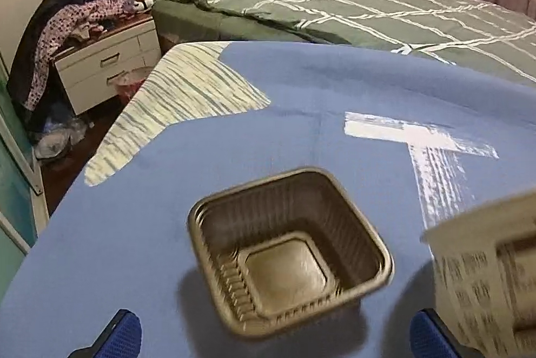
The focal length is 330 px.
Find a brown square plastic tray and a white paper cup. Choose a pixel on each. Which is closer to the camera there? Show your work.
Brown square plastic tray: at (284, 248), depth ≈ 16.2 cm
White paper cup: at (524, 268), depth ≈ 8.1 cm
Compare the depths: 8.1 < 16.2
Answer: white paper cup
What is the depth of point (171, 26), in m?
1.422
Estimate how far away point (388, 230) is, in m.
0.165
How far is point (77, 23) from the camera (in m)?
1.241
